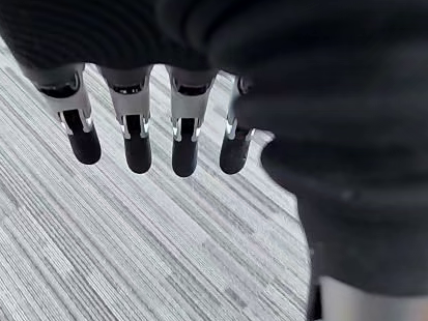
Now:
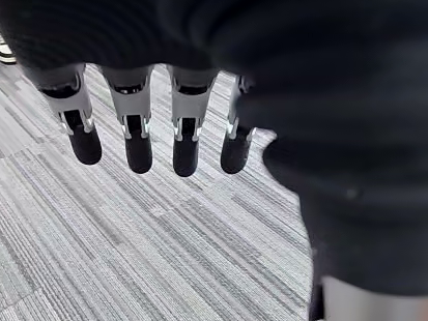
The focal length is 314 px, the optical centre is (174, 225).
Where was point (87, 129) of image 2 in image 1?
on the gripper
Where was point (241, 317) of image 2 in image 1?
[220, 224]
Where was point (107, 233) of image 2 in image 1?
hidden
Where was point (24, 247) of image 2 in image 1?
[2, 166]
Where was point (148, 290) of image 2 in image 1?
[130, 203]
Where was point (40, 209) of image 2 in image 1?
[15, 127]
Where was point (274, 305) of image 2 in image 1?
[251, 212]
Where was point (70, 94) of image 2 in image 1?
on the gripper
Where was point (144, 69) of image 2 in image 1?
on the gripper
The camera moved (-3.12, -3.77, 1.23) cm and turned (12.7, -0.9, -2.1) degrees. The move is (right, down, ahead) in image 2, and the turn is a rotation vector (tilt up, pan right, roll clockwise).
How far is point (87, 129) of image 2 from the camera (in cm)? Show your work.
Same point in image 1: it moves with the camera, so can't triangulate
Depth by eye ≈ 14.6 cm
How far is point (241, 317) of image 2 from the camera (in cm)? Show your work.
Same point in image 1: (220, 224)
Lens distortion: small
Corrected for the turn = (220, 224) rotated by (-12.7, 0.9, 2.1) degrees = (225, 297)
Shift in y = 297 - 317 = -20 px
Pixels from centre = 297 - 225 = 72 px
Depth = (focal length × move down - pixels from centre × move ahead) / shift = (314 × (-3.77) - 72 × 1.23) / (-20) = (-1183.78 - 88.56) / (-20) = -1272.34 / (-20) = 63.6 cm
